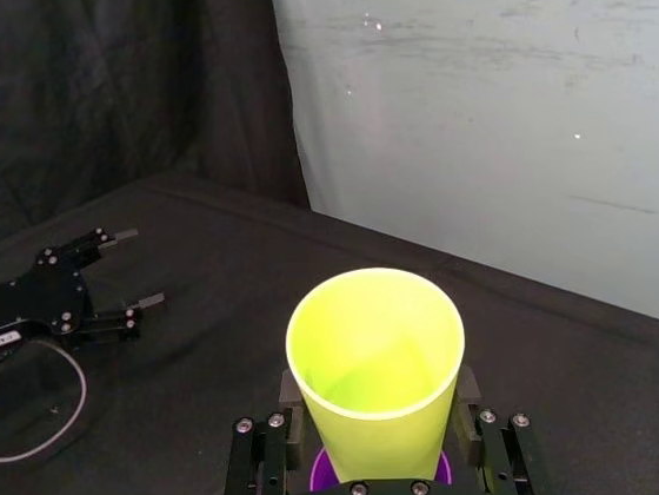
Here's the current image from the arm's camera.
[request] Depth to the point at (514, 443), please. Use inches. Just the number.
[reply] 5.8
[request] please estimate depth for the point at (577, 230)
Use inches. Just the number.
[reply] 25.9
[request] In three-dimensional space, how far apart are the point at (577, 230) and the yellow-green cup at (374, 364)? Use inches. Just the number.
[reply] 23.0
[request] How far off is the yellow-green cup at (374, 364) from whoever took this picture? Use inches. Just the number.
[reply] 7.4
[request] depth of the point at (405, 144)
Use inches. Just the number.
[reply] 31.6
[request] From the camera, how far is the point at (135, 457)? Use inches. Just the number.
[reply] 13.9
